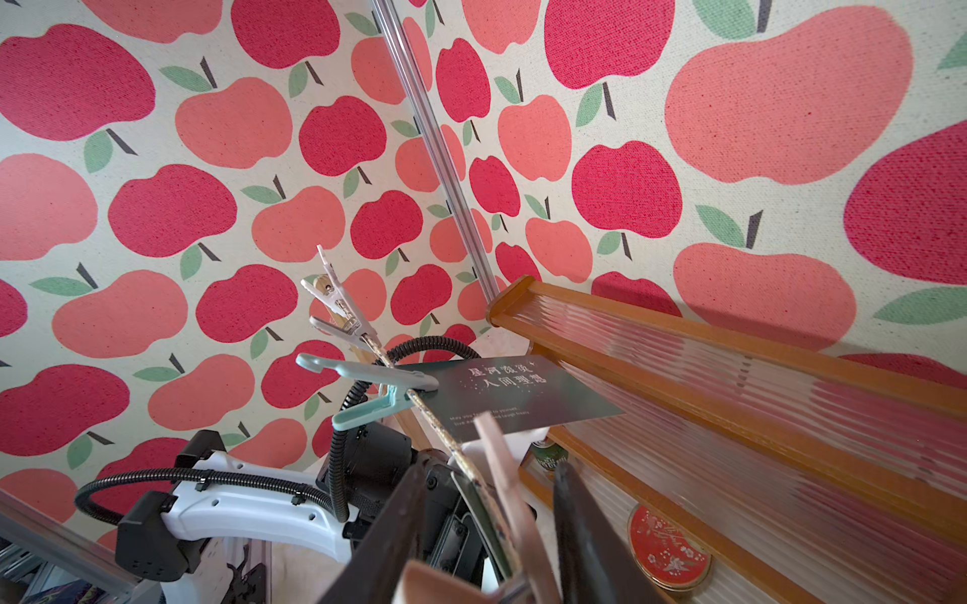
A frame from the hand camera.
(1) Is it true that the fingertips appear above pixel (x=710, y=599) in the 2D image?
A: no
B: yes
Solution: B
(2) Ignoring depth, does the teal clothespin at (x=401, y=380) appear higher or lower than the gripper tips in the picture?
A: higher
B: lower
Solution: A
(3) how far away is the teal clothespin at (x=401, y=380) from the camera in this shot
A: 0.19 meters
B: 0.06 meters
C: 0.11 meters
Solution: A
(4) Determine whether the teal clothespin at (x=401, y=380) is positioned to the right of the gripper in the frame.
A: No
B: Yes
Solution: A
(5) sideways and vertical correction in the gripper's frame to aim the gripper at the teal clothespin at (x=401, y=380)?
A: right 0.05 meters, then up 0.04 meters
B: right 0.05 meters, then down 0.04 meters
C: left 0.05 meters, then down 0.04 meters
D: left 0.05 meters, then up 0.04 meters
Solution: C
